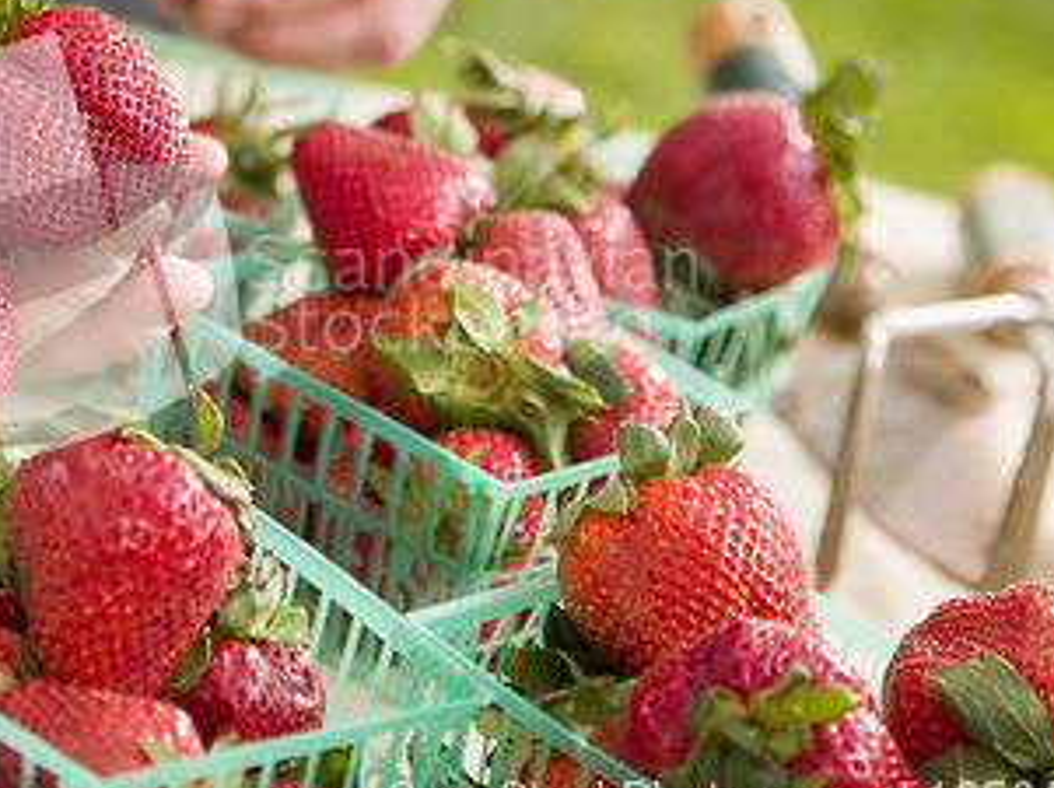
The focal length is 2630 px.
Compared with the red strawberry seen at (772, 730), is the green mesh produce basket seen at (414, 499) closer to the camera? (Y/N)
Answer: N.
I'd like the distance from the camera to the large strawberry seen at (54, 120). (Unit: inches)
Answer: 18.2 inches from the camera.
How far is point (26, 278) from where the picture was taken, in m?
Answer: Roughly 0.473 meters.
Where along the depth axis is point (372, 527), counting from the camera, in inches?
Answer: Roughly 21.0 inches.
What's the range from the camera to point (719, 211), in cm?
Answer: I'd estimate 62.8 centimeters.
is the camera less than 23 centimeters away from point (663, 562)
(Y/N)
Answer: N.
